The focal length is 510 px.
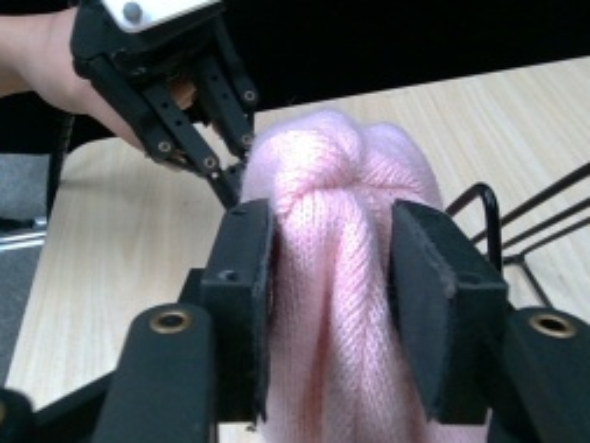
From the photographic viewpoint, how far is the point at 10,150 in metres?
1.270

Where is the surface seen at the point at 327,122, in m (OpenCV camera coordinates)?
(0.008, -0.025, 0.129)

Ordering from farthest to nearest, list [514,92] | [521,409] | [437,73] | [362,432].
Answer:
[437,73]
[514,92]
[362,432]
[521,409]

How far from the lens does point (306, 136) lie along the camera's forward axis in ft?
0.383

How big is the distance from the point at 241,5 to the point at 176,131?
0.804 metres

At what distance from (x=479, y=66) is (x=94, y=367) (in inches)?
43.29

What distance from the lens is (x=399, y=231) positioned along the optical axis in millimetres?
100

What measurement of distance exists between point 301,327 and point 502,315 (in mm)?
37

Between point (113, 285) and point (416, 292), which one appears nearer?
point (416, 292)

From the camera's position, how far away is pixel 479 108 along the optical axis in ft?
1.415

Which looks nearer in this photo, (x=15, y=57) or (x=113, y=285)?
(x=15, y=57)

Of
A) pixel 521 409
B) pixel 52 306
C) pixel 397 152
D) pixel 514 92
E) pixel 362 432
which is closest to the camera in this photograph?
pixel 521 409

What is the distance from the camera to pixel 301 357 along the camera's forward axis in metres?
0.098

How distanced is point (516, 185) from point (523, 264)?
73mm

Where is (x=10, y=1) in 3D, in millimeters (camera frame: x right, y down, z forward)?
(-516, -400, 885)

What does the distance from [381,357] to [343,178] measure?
4.0 cm

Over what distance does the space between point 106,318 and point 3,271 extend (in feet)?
3.617

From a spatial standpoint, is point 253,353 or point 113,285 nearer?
point 253,353

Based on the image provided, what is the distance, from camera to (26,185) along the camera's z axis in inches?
56.76

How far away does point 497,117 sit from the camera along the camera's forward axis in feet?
1.375

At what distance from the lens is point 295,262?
0.318 ft

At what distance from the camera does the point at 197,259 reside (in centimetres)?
35.2

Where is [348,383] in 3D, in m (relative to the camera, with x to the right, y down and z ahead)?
(0.010, 0.030, 0.094)
